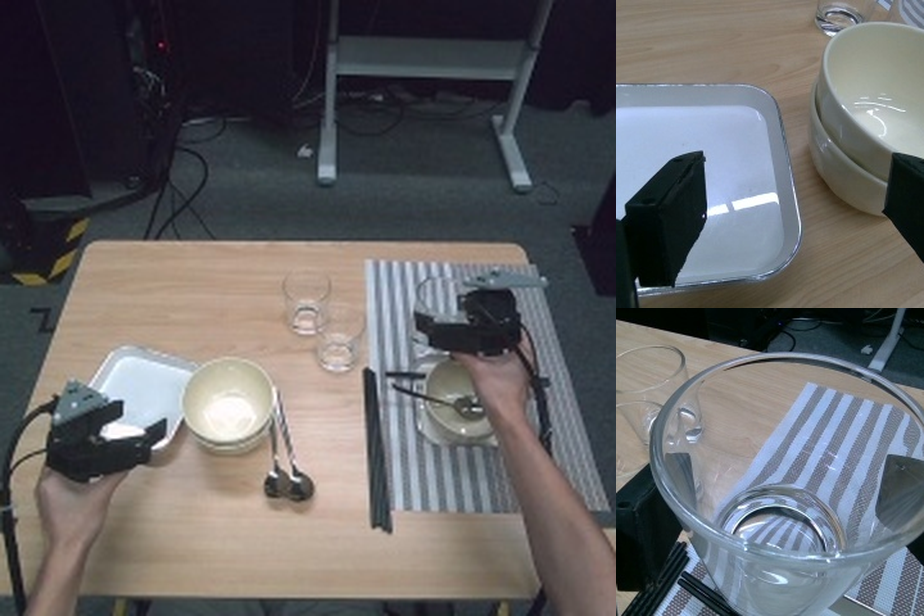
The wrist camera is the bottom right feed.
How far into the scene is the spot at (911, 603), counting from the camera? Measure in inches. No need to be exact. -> 7 inches.
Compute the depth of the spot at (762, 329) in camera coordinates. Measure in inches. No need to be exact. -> The camera is 60 inches from the spot at (762, 329).
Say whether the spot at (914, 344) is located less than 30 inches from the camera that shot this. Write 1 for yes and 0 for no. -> 0
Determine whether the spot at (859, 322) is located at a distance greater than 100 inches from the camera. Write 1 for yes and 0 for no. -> 0
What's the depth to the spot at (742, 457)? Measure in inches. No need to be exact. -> Roughly 4 inches from the viewpoint.
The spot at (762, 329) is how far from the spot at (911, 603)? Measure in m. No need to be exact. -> Approximately 1.58 meters.
